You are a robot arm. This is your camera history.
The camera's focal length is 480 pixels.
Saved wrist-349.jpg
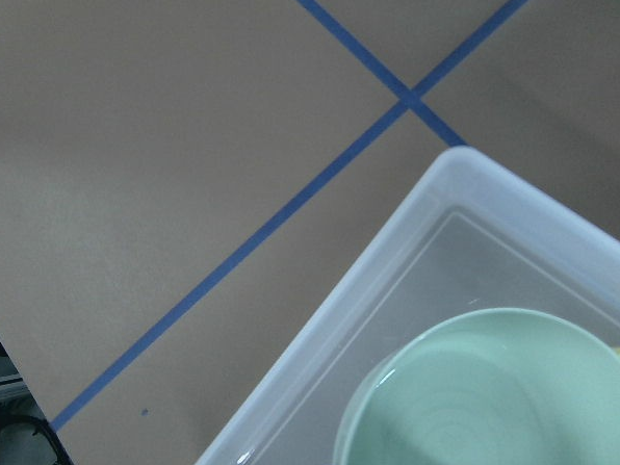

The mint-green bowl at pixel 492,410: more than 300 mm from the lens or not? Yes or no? no
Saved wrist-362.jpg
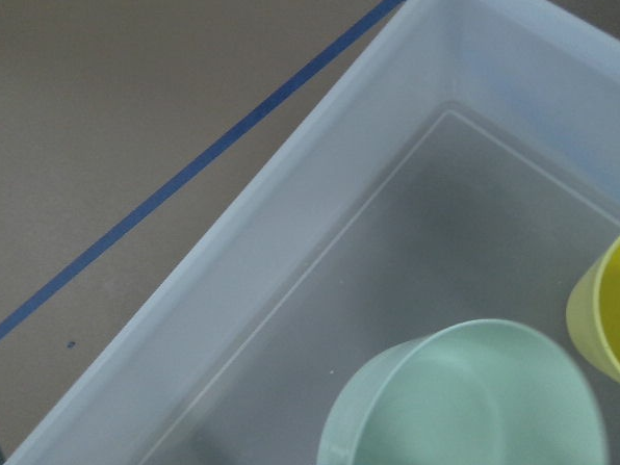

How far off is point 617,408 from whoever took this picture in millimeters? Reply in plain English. I'd estimate 240 mm.
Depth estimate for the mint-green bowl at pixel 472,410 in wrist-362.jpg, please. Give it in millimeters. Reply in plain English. Depth: 222 mm.
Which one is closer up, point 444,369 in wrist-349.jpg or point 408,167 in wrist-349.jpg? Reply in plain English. That would be point 444,369 in wrist-349.jpg.
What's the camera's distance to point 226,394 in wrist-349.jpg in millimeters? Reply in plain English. It's 366 mm away.
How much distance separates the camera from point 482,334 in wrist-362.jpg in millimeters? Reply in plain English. Estimated at 205 mm.
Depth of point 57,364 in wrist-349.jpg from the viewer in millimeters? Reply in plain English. That's 406 mm.
